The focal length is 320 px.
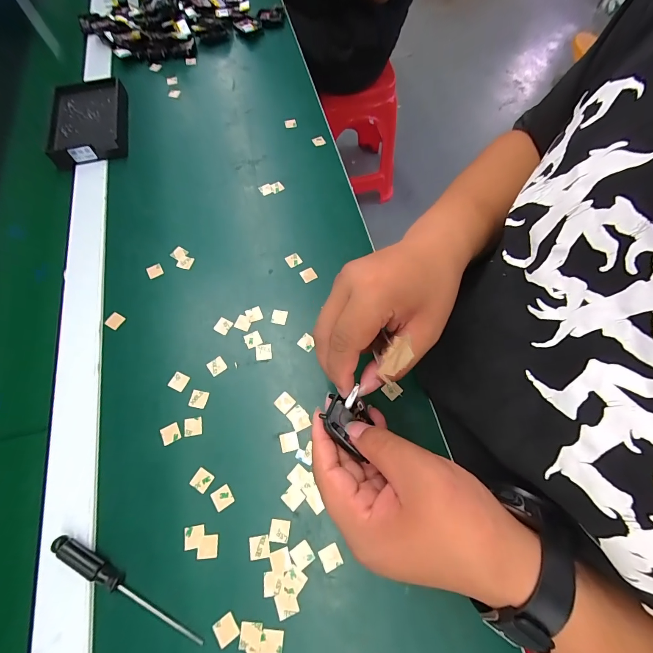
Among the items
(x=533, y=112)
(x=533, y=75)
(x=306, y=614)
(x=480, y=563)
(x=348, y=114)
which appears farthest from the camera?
(x=533, y=75)

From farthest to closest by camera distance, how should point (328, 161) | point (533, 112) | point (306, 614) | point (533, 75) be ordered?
point (533, 75)
point (328, 161)
point (533, 112)
point (306, 614)

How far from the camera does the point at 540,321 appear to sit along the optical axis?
226 mm

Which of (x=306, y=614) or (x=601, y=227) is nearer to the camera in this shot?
(x=601, y=227)

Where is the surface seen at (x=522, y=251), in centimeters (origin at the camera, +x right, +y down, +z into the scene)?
(14.8, -5.7, 24.6)

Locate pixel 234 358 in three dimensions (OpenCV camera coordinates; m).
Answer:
(-0.090, 0.032, 0.315)

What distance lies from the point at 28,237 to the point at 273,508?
1.405ft

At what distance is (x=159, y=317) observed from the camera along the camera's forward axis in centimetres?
33.1

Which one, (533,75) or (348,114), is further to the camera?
(533,75)

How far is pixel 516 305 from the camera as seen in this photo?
0.803 feet

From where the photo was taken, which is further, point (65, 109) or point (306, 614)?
point (65, 109)

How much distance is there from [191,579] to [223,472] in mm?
75

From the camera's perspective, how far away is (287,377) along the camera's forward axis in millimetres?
309

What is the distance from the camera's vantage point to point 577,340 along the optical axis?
0.20 meters

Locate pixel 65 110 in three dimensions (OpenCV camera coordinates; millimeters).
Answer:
(-359, -297, 439)

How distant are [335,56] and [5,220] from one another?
806 millimetres

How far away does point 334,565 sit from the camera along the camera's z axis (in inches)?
9.88

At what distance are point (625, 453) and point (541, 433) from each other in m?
0.05

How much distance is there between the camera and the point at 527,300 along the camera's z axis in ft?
0.78

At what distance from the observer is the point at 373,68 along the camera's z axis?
0.89m

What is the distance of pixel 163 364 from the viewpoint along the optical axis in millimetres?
313

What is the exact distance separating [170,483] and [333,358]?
0.19 meters

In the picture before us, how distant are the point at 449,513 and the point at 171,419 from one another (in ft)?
0.79
